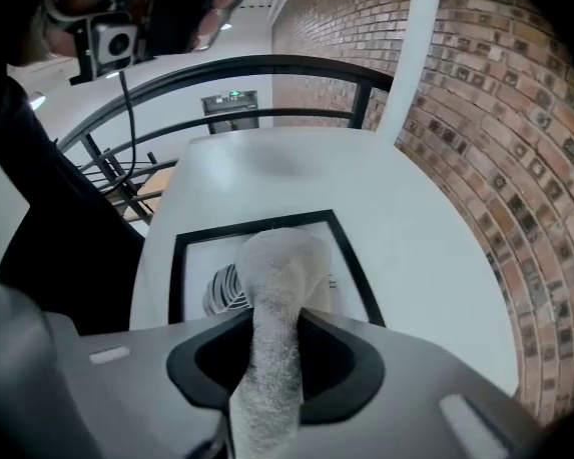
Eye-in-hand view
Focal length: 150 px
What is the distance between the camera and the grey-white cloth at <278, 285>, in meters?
0.101m
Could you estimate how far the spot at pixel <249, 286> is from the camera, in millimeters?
104mm
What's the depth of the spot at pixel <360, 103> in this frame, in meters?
0.554m
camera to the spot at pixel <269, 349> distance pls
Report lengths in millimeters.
77mm
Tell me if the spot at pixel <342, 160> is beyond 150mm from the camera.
yes
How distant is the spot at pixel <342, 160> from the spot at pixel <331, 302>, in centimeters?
27.5cm
